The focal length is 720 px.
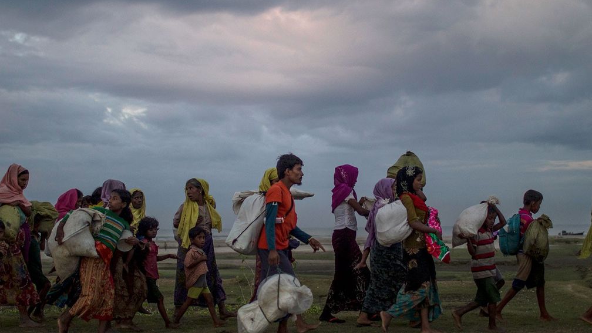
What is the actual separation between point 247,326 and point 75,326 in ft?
10.9

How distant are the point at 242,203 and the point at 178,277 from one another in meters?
1.70

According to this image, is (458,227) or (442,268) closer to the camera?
(458,227)

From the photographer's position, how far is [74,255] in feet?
27.1

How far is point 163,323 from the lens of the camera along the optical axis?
10160mm

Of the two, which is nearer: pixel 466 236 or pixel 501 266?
pixel 466 236

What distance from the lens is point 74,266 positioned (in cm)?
847

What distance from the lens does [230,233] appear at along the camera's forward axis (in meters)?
8.77

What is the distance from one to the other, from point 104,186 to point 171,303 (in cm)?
512

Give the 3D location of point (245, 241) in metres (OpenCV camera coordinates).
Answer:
(-0.59, 0.88, 8.53)

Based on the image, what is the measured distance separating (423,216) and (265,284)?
2.25m

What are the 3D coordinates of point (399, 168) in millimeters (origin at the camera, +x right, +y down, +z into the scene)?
(1427, 34, 9924)

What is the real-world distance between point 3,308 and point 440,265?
1785cm

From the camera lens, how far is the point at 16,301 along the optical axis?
370 inches

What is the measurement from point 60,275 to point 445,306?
6.85 meters

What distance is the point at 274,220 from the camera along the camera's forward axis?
815cm

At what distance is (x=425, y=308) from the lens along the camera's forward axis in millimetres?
8571

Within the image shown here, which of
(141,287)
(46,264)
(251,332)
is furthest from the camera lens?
(46,264)

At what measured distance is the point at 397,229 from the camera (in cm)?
865

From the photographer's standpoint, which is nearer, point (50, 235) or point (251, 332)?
point (251, 332)

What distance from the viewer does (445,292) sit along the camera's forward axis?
50.9 feet

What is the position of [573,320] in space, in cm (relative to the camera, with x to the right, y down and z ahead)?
(378, 209, 978)

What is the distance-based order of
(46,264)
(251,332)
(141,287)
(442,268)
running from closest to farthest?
(251,332)
(141,287)
(442,268)
(46,264)
